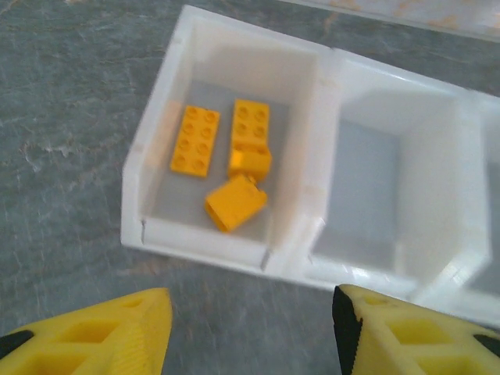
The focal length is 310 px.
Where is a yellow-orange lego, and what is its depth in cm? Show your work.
Location: (195, 141)
Edges: (177, 137), (213, 145)
Size in pixels = √((213 − 177)² + (145 − 137)²) = 37 px
Real size ≈ 3.2 cm
Depth = focal length × real size ÷ size in pixels = 310 × 3.2 ÷ 37 = 26.8 cm
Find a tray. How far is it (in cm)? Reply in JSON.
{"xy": [234, 248], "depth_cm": 22.2}
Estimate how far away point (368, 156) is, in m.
0.309
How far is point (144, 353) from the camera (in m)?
0.075
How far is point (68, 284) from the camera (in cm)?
23.3
